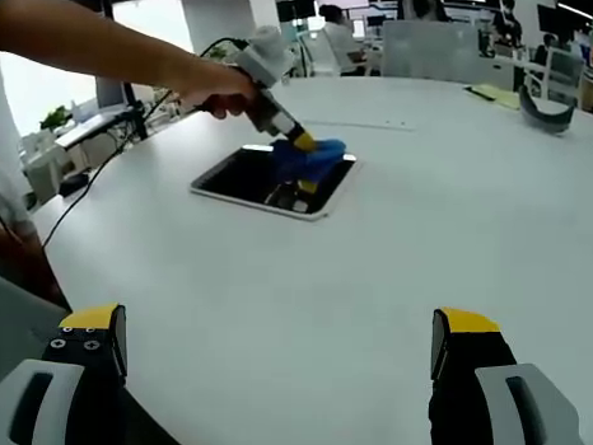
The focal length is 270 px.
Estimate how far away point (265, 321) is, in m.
0.199
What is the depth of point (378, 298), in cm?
19.2
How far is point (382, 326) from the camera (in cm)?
17.0
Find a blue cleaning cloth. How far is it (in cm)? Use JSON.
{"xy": [297, 164], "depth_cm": 37.9}
